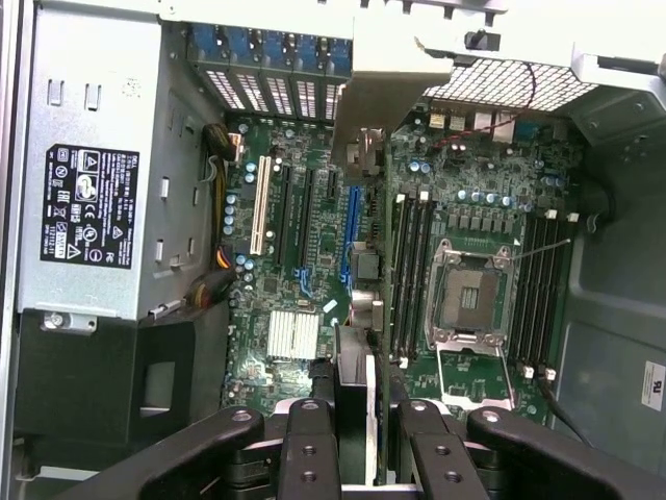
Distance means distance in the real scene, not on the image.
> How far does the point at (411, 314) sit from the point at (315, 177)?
15.2 cm
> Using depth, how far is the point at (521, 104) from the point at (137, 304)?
31.7 cm
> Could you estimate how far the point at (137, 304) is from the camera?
23.0 cm
